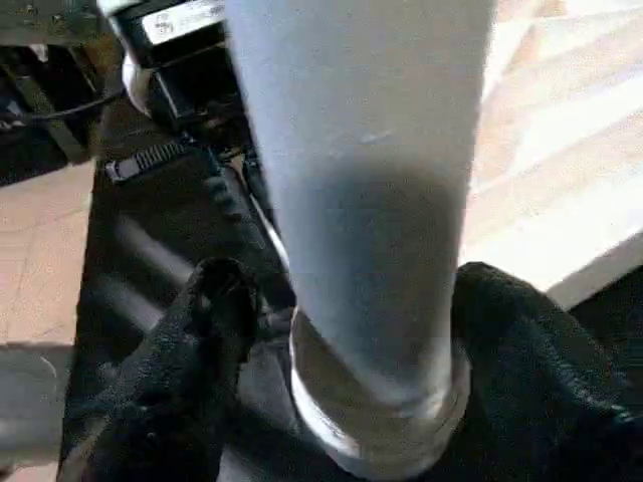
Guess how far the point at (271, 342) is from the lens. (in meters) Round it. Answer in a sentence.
The estimated depth of the point at (271, 342) from the camera is 0.17 meters.

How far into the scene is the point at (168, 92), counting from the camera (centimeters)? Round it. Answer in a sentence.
Measured from the camera, the point at (168, 92) is 17 centimeters away.

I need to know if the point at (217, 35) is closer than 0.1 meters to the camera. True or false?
false

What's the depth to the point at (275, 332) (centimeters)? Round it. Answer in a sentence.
The distance between the lens and the point at (275, 332) is 17 centimeters.

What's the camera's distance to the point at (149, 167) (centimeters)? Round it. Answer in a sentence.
The point at (149, 167) has a depth from the camera of 26 centimeters.

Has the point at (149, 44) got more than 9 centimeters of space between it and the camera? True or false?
true

